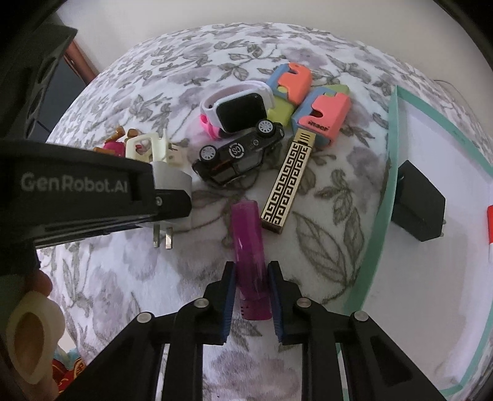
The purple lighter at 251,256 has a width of 1.9 centimetres.
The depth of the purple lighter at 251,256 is 11.7 centimetres.
